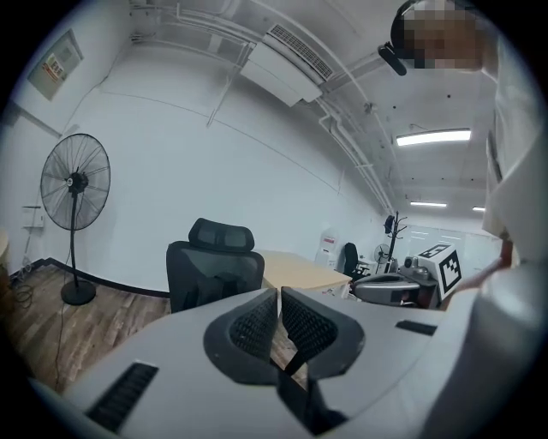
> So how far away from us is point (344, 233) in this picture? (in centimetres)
It's roughly 289.1 cm from the lens.
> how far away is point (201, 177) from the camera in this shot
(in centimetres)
126.4 cm from the camera.
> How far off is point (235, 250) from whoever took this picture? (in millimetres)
It's roughly 701 mm from the lens.
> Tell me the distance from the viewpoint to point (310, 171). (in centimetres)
It's roughly 212.6 cm from the lens.
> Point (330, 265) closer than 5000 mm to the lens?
Yes
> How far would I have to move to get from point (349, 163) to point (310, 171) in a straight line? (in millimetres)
~1594 mm
